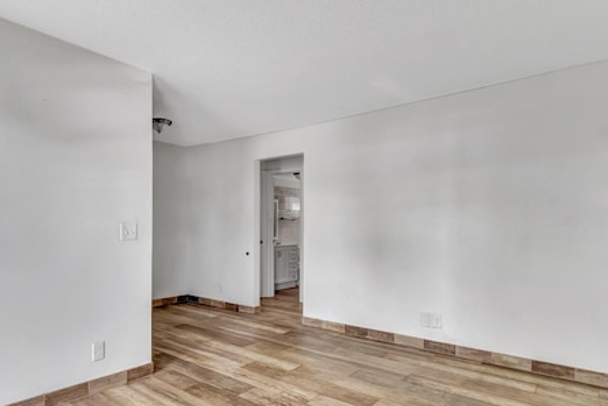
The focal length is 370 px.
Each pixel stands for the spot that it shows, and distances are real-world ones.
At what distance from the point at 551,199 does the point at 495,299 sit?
951 mm

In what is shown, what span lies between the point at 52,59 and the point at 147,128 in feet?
2.62

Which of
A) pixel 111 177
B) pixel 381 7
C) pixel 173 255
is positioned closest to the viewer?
pixel 381 7

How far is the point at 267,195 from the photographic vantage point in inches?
234

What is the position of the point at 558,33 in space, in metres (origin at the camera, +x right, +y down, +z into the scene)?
(1.66, -1.11, 2.69)

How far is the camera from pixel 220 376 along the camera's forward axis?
2878 mm

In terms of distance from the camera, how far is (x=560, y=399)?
2.71 metres

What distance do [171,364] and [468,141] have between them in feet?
11.2

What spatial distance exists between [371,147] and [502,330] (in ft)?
7.15

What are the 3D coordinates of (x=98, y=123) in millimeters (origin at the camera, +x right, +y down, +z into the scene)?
(-1579, -604, 2723)

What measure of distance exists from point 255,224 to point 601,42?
3848mm

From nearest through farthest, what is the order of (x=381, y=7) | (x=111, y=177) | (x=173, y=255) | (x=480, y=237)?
(x=381, y=7), (x=111, y=177), (x=480, y=237), (x=173, y=255)

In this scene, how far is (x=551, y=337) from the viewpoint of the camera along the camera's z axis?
3.16 m

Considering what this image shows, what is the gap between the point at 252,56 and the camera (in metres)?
2.90

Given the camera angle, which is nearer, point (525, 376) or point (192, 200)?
point (525, 376)

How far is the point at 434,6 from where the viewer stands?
2325 millimetres

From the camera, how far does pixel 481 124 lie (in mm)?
3583

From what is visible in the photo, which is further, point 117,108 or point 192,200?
point 192,200

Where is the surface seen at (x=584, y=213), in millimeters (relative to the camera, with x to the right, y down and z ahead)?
(2163, 97, 3104)

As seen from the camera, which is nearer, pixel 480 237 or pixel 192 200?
pixel 480 237

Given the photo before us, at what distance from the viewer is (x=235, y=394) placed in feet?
8.45

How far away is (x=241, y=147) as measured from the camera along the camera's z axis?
17.4 ft

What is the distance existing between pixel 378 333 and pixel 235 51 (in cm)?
311
